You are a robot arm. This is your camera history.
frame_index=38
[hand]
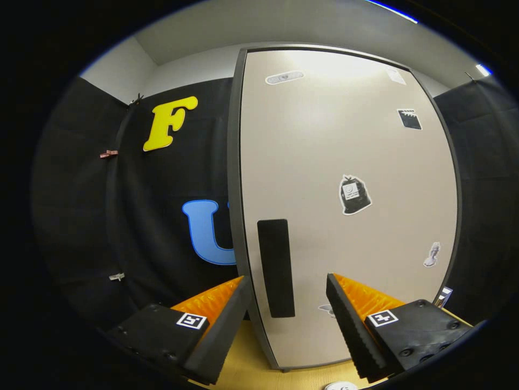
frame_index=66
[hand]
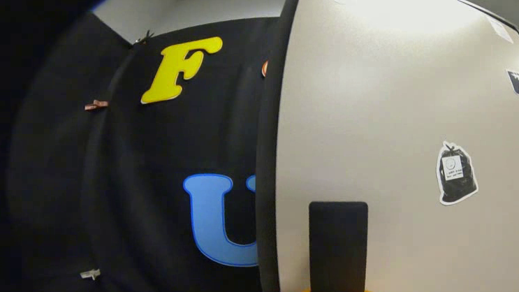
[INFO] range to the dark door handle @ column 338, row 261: 9.0 cm.
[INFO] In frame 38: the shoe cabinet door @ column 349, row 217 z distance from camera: 18.4 cm.
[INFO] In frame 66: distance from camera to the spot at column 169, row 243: 62.7 cm.
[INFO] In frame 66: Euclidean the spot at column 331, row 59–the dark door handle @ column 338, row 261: 16.6 cm.
